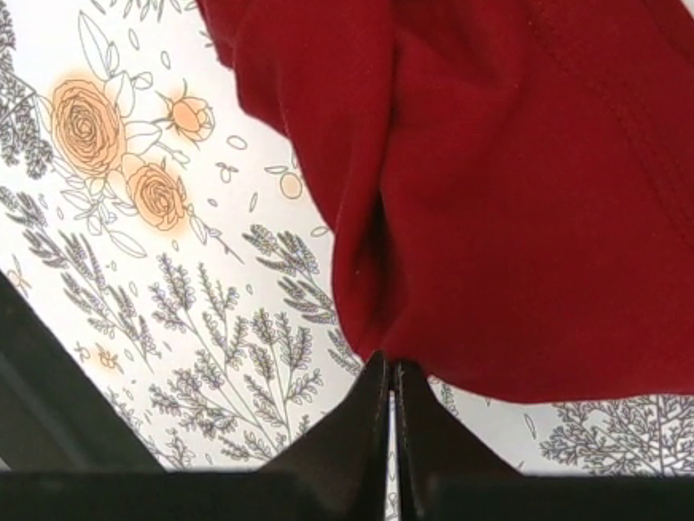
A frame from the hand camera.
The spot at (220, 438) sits 288 mm from the camera.
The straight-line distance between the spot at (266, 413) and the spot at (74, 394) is 124 mm.
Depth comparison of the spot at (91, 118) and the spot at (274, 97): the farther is the spot at (91, 118).
